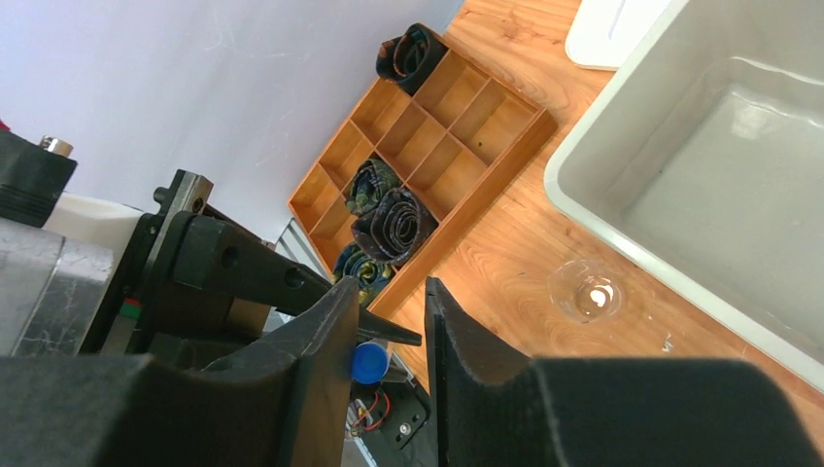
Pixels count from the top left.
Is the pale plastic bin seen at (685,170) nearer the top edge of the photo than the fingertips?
yes
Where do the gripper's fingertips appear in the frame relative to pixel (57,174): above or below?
below
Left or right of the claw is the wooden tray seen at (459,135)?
right
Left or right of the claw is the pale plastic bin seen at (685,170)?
right
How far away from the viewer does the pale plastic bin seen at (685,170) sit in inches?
around 15.8 inches
